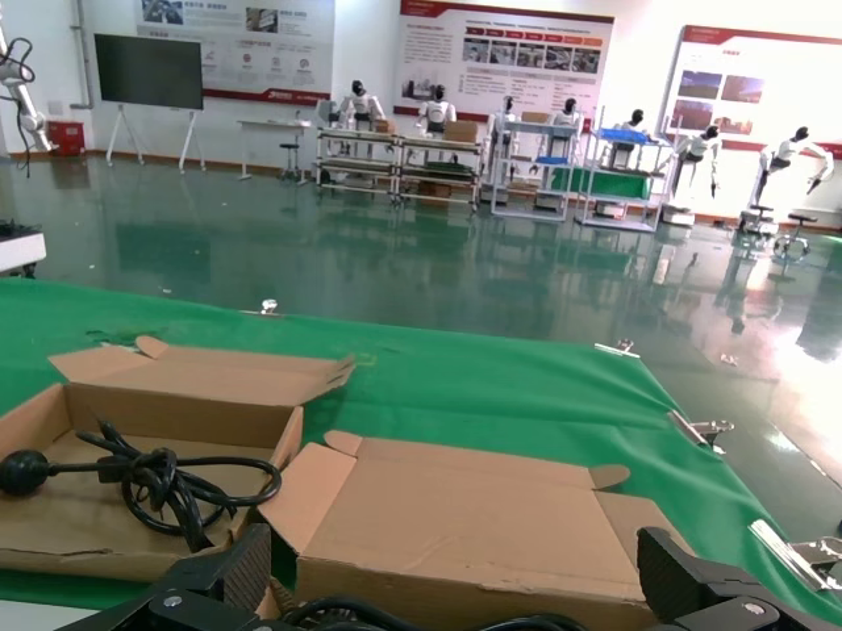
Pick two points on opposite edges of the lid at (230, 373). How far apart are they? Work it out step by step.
Actual span ~ 31.7 cm
Edges: (58, 355), (341, 385)
Span in pixels = sqrt((341 - 58)**2 + (385 - 355)**2) = 285 px
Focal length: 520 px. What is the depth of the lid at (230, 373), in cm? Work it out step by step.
Depth = focal length * actual span / span in pixels = 520 * 31.7 / 285 = 57.8 cm
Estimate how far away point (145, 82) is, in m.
5.766
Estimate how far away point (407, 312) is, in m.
3.086
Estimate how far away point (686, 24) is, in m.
5.498
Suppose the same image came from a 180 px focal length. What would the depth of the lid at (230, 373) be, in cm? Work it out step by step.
Depth = focal length * actual span / span in pixels = 180 * 31.7 / 285 = 20.0 cm
